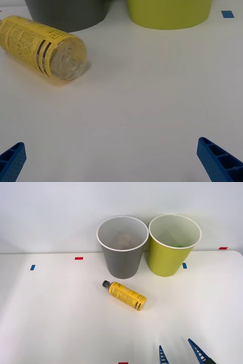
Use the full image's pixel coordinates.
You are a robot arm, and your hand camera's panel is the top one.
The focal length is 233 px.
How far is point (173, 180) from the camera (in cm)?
19.0
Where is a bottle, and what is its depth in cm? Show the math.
Position in the image: (40, 47)
Opposite edges: (32, 68), (48, 26)
Span in pixels = sqrt((48 - 32)**2 + (68 - 26)**2) = 45 px
Physical span ~ 6.0 cm
Depth = focal length * physical span / span in pixels = 233 * 6.0 / 45 = 31.1 cm
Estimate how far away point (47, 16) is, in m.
0.435
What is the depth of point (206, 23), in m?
0.422
